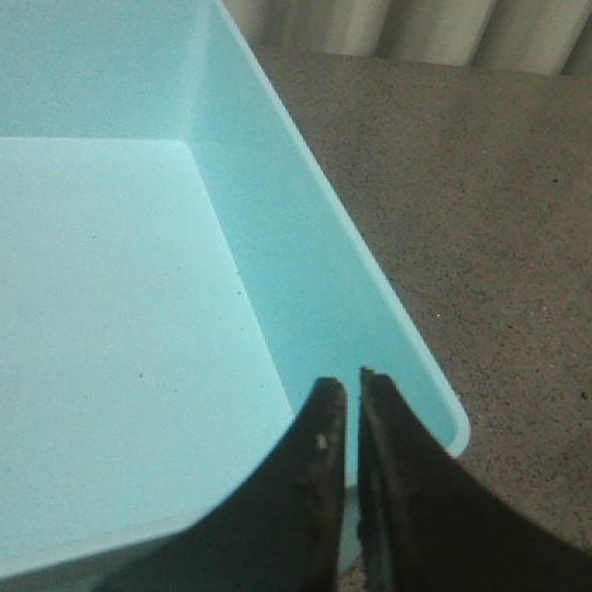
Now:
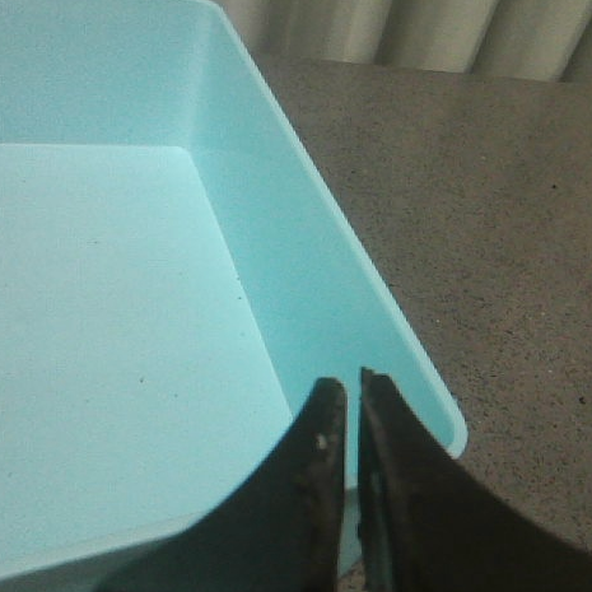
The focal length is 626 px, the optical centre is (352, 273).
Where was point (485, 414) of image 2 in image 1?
[486, 409]
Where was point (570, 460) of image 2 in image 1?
[572, 455]
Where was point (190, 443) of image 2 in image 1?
[190, 439]
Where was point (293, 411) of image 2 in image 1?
[293, 409]
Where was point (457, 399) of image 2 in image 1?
[459, 393]
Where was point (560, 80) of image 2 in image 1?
[561, 73]
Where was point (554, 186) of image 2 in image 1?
[555, 180]
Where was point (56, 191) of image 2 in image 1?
[54, 185]
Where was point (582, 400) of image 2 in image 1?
[583, 394]
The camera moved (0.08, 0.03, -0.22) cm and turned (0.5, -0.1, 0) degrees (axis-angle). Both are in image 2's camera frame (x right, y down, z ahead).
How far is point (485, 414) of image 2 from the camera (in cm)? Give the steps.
Match in image 1: (486, 409)
Lens distortion: small
With the camera's turn undone = (486, 409) rotated by (-0.5, 0.1, 0) degrees = (487, 415)
Shift in x = 487 - 485 = 2 px, too small to triangulate
Depth by eye: about 33.0 cm
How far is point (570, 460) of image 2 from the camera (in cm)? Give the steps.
Match in image 1: (572, 455)
Lens distortion: small
With the camera's turn undone = (572, 455) rotated by (-0.5, 0.1, 0) degrees = (574, 461)
Shift in x = 574 - 570 = 4 px, too small to triangulate
Depth by eye: about 32.5 cm
